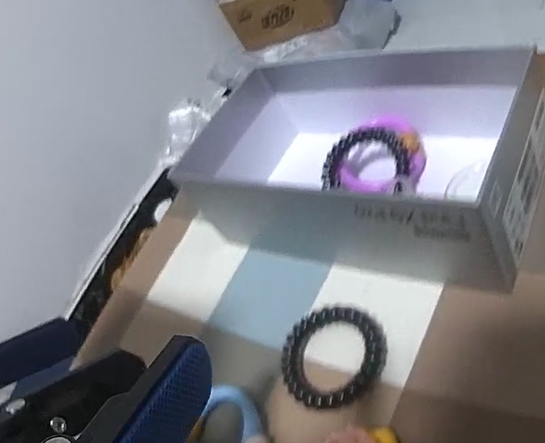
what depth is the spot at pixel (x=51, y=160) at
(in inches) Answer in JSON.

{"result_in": 39.3}

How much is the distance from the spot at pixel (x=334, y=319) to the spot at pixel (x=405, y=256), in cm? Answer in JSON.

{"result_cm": 4.7}

